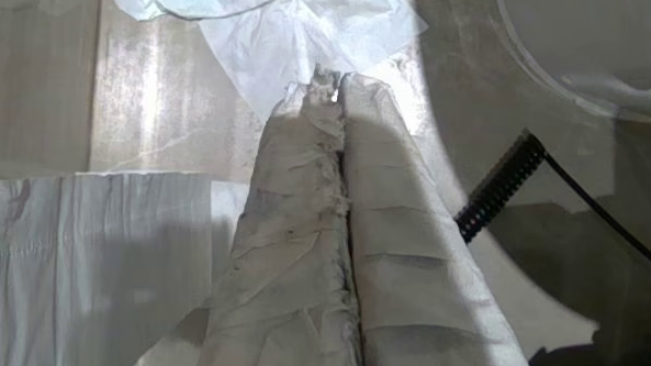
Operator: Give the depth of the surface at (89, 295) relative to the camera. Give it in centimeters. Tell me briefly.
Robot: Estimated at 28.5 centimetres.
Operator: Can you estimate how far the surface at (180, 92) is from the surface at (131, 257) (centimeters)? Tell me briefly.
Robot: 31.3 centimetres
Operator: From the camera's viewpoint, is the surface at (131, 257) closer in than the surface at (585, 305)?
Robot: Yes
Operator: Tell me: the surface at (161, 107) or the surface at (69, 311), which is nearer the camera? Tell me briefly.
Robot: The surface at (69, 311).
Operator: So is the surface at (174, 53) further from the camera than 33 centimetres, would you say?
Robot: Yes
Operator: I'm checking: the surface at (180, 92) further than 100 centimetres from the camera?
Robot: No
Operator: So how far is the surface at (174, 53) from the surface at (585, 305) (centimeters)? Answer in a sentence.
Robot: It comes to 42.8 centimetres.
